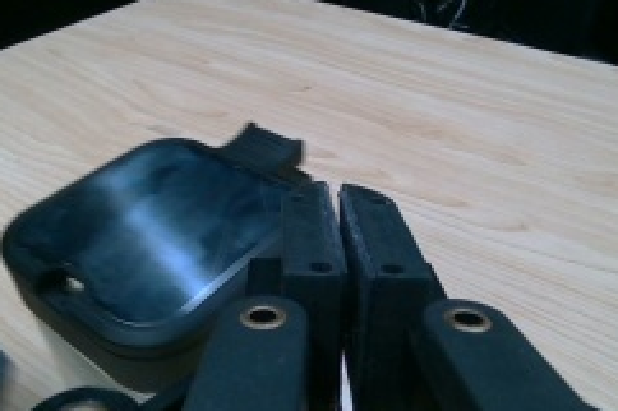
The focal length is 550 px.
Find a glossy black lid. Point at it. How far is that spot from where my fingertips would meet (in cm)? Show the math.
Where the fingertips would meet: at (327, 229), depth ≈ 11.0 cm
Glossy black lid: at (149, 236), depth ≈ 14.9 cm
Ahead = object depth - fingertip depth = 14.9 - 11.0 = 3.9 cm
Right of the fingertips ≈ -4.5 cm
Down from the fingertips ≈ 0.3 cm
Straight-line distance = sqrt(ahead^2 + right^2 + down^2) = sqrt(3.9^2 + (-4.5)^2 + 0.3^2) = 6.0 cm
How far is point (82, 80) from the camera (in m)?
0.427
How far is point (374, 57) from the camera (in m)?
0.443
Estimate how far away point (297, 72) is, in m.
0.426
